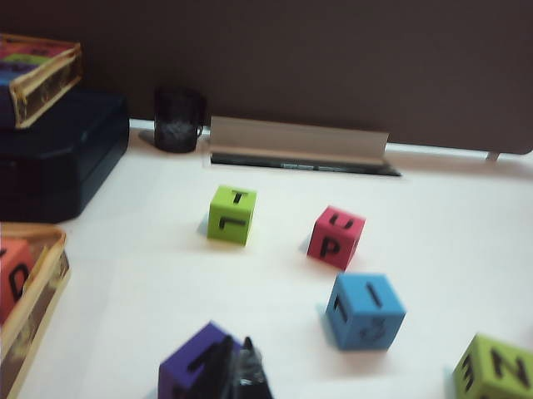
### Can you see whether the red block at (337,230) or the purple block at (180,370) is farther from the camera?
The red block.

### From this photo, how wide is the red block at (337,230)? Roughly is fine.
About 54 mm.

